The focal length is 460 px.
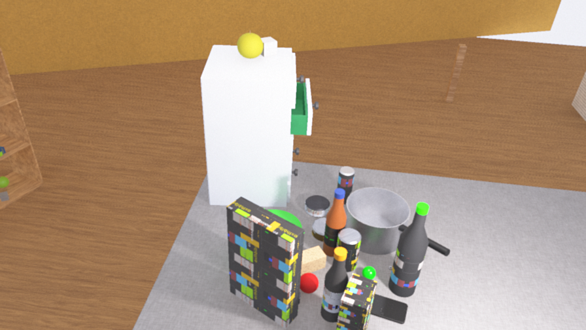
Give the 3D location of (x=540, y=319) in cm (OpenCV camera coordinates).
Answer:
(67.6, 42.1, 125.7)

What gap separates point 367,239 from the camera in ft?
4.601

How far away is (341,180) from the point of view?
1.570 m

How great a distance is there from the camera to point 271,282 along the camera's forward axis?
1139 millimetres

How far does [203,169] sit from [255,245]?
74.07 inches

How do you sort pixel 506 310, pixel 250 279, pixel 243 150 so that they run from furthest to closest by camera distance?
pixel 243 150 → pixel 506 310 → pixel 250 279

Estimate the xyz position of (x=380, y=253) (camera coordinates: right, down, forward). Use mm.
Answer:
(270, 272, 1425)

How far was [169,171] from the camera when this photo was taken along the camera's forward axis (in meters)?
2.887

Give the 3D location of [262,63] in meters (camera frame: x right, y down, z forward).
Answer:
(-0.096, -0.321, 1.450)

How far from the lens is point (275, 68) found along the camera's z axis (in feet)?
4.660

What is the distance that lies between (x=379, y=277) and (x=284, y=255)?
0.425 metres

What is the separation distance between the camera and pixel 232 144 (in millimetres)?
1455

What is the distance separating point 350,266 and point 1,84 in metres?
2.114

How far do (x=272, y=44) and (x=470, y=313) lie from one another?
0.995 metres

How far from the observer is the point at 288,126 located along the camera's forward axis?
142.1cm

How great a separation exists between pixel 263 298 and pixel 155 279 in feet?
3.768

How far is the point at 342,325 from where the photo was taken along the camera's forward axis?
1114mm

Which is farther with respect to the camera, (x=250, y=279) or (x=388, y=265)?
(x=388, y=265)

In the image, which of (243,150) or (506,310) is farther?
(243,150)

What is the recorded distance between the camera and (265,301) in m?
1.193

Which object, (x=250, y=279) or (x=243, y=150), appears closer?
(x=250, y=279)

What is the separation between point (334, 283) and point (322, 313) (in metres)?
0.138

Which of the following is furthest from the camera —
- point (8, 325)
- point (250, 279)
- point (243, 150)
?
point (8, 325)
